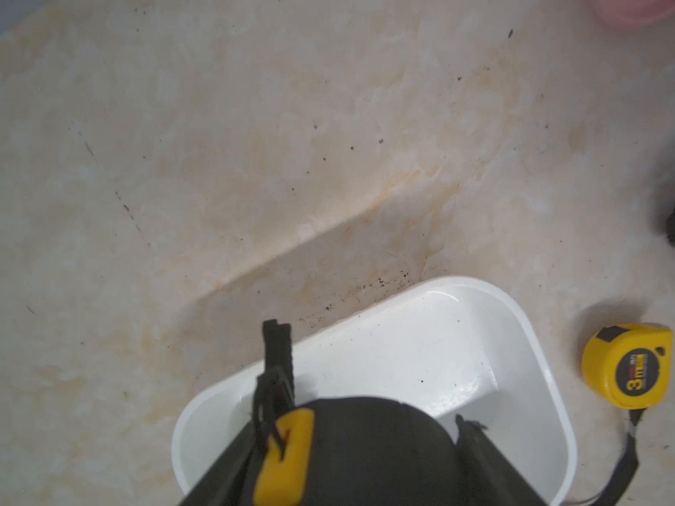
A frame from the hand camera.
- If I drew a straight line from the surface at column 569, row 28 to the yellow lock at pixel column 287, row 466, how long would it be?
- 297 mm or so.
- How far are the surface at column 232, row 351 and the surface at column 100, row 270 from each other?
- About 127 mm, straight-line.
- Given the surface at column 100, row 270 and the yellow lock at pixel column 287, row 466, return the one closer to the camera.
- The yellow lock at pixel column 287, row 466 is nearer.
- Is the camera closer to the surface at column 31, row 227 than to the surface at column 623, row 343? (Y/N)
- N
